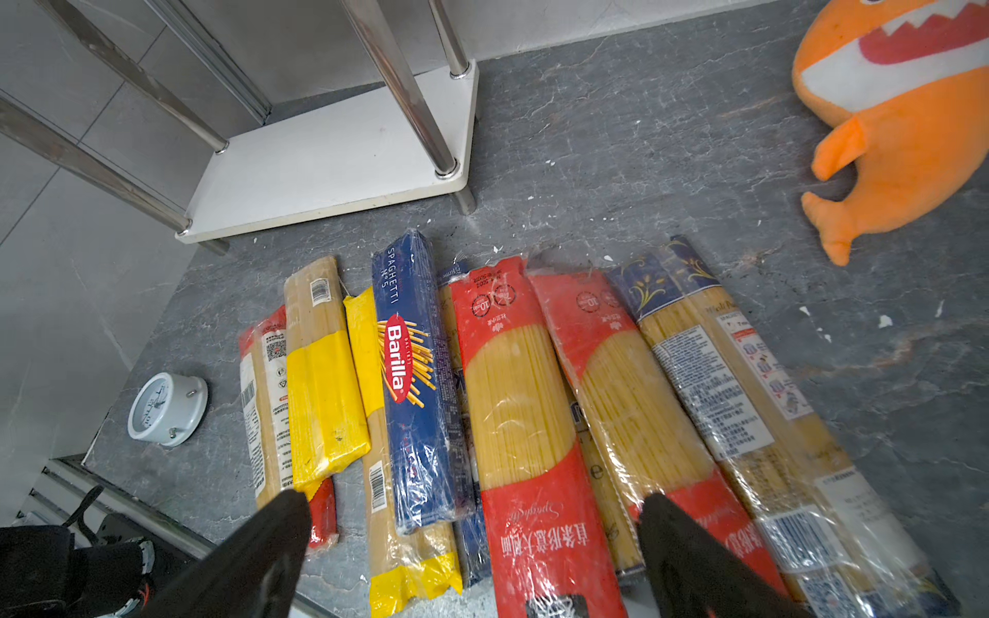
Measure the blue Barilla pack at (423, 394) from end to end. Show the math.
Actual size: about 26.0 cm
Edges: (408, 231), (435, 521)
Apparent size = sqrt((435 - 408)^2 + (521 - 231)^2) = 291 px
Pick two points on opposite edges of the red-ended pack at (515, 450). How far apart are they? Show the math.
Actual size: about 7.9 cm
Edges: (477, 461), (575, 434)
Apparent size = sqrt((575 - 477)^2 + (461 - 434)^2) = 102 px
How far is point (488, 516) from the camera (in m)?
0.258
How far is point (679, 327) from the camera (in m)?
0.282
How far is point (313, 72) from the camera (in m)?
0.694
